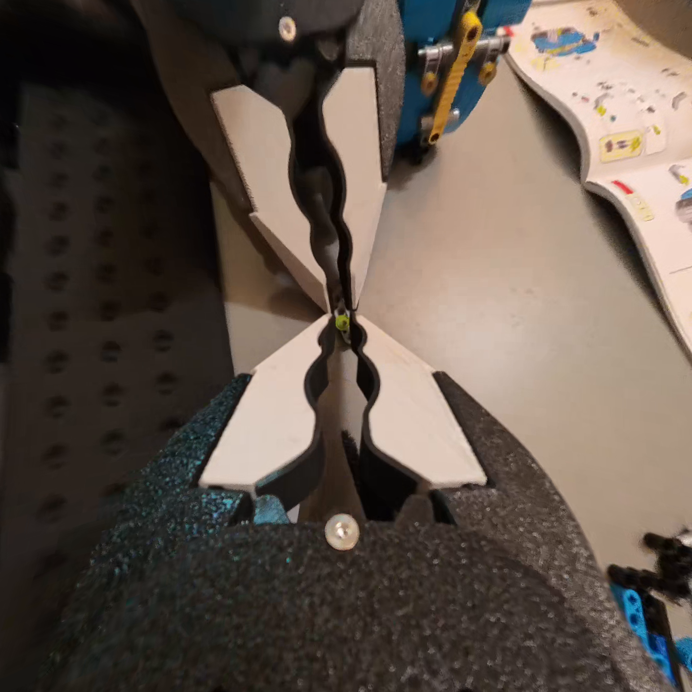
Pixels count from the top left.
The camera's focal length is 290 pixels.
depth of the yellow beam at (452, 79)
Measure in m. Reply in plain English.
Close to 0.148 meters.
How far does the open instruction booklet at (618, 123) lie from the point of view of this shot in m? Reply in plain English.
About 0.202 meters.
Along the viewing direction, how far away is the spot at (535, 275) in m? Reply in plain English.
Somewhere near 0.188 meters.
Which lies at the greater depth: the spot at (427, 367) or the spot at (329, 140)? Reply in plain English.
That would be the spot at (329, 140).
